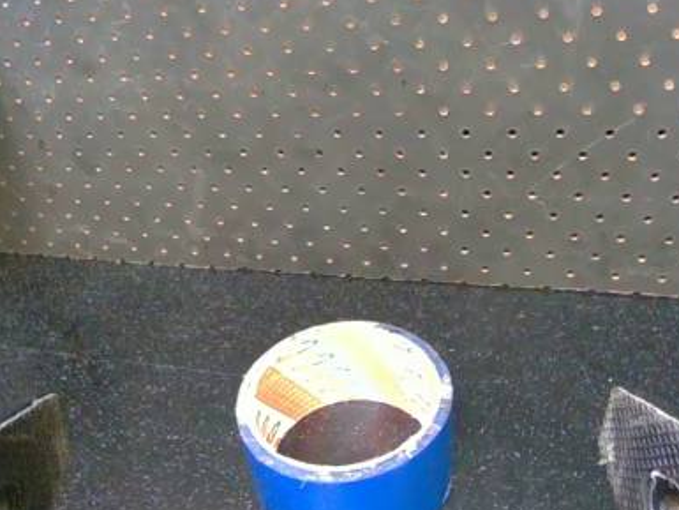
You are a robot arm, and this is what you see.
(1) How far does the pegboard at <567, 99> sit to either side of the jaws? Use a full sentence.
Solution: The side offset from the fingertips to the pegboard at <567, 99> works out to 11cm to the right.
(2) How big is the gap between the gripper tips and the blue tape roll at <378, 496>? Use a full sentence.
Solution: The separation between the fingertips and the blue tape roll at <378, 496> measures 14cm.
(3) How far ahead along the tool axis is the pegboard at <567, 99> from the TCP? Use a full sentence.
Solution: Moving straight along its axis, the tool tip reaches the level of the pegboard at <567, 99> after 25cm.
